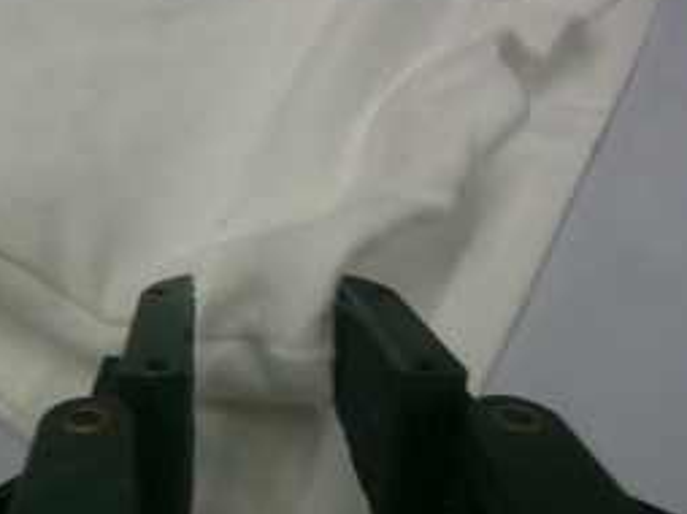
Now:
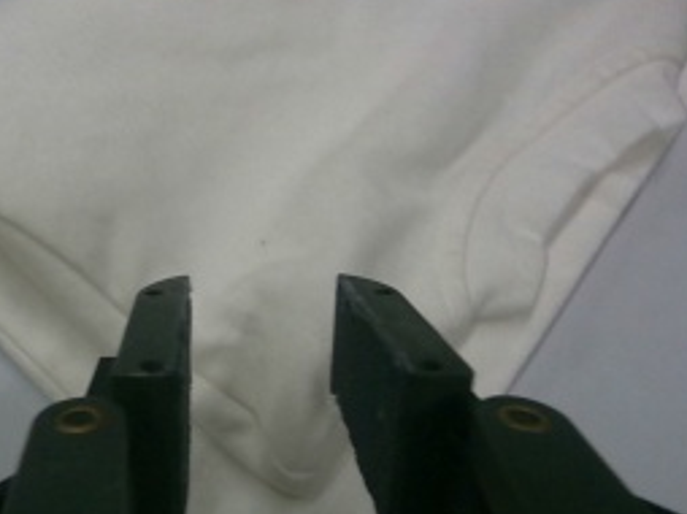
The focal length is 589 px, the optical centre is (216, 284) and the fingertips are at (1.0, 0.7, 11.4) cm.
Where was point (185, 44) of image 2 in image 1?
[107, 12]
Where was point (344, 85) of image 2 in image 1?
[285, 40]
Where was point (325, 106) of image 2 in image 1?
[268, 65]
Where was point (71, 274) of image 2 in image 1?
[22, 275]
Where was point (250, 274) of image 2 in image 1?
[214, 252]
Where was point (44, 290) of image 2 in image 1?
out of view
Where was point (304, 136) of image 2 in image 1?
[249, 99]
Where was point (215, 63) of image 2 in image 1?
[142, 30]
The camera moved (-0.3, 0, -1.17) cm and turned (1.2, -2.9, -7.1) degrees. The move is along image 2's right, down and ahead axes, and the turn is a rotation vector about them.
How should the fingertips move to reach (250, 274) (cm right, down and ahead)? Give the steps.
In image 1: (214, 252)
Lens distortion: small
With the camera's turn undone = (214, 252) rotated by (-1.2, 2.9, 7.1) degrees = (247, 266)
Parallax in y = 266 - 274 = -8 px, too small to triangulate
Depth by eye ≈ 13.1 cm
Right of the camera = (x - centre x) * depth / focal length = (250 - 216) * 13.1 / 589 = 0.8 cm
Down from the camera = (y - centre y) * depth / focal length = (274 - 284) * 13.1 / 589 = -0.2 cm
Offset = (right, down, depth) - fingertips = (0.8, -0.2, 13.1) - (1.0, 0.7, 11.4) = (-0.2, -0.9, 1.7) cm
If I closed now, would that point be between the fingertips? no
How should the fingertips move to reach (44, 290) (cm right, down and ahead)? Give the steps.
In image 1: out of view, so can't triangulate
Depth by eye ≈ 13.7 cm
Right of the camera = (x - centre x) * depth / focal length = (44 - 216) * 13.7 / 589 = -4.0 cm
Down from the camera = (y - centre y) * depth / focal length = (290 - 284) * 13.7 / 589 = 0.1 cm
Offset = (right, down, depth) - fingertips = (-4.0, 0.1, 13.7) - (1.0, 0.7, 11.4) = (-5.0, -0.6, 2.3) cm
If I closed now, would that point be between the fingertips? no
